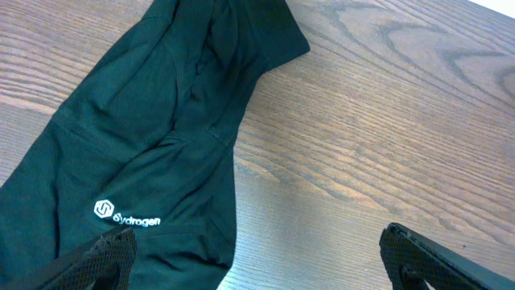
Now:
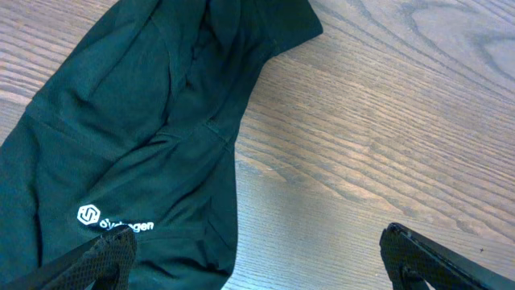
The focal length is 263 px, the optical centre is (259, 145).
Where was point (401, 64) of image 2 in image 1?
[381, 77]
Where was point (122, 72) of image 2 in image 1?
[135, 85]
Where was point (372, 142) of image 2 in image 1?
[357, 146]
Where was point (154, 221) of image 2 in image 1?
[160, 217]
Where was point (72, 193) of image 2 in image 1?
[88, 191]
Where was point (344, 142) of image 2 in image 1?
[331, 146]
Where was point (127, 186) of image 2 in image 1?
[138, 184]
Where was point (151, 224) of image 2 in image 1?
[158, 220]
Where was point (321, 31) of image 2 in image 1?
[308, 50]
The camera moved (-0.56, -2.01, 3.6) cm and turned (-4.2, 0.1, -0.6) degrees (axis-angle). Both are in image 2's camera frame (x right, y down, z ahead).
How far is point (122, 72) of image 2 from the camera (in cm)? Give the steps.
Same point in image 1: (135, 85)
Lens distortion: small
With the camera's turn undone = (135, 85) rotated by (4.2, -0.1, 0.6) degrees = (133, 63)
Disparity in x = 133 − 122 = 11 px
Pixels from centre = 133 − 259 = -126 px
Depth = (focal length × move right − pixels from centre × move ahead) ÷ disparity = (263 × (-0.56) − (-126) × 3.6) ÷ 11 = (-147.28 − (-453.6)) ÷ 11 = 306.32 ÷ 11 = 27.8 cm
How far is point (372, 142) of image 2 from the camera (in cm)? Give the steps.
Same point in image 1: (357, 146)
Lens distortion: small
With the camera's turn undone = (357, 146) rotated by (4.2, -0.1, 0.6) degrees = (357, 128)
Disparity in x = 357 − 372 = -15 px
Pixels from centre = 357 − 259 = 98 px
Depth = (focal length × move right − pixels from centre × move ahead) ÷ disparity = (263 × (-0.56) − 98 × 3.6) ÷ (-15) = (-147.28 − 352.8) ÷ (-15) = -500.08 ÷ (-15) = 33.3 cm
